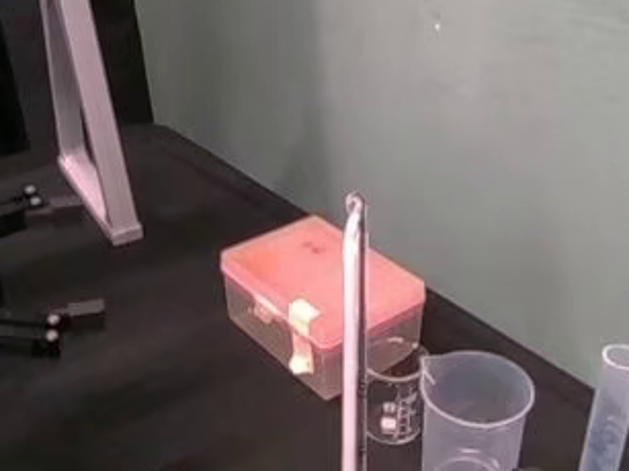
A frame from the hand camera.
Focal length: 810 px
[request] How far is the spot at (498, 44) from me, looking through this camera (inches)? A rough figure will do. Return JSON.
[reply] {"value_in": 32}
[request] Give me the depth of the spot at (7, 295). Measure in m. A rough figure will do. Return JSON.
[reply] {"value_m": 0.61}
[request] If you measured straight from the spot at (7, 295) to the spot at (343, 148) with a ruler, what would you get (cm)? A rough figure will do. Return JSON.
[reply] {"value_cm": 59}
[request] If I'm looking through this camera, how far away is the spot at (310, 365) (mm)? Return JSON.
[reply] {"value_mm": 495}
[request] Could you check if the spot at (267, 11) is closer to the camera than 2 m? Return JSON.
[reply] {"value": true}
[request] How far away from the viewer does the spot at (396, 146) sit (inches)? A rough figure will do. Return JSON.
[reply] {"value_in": 40}
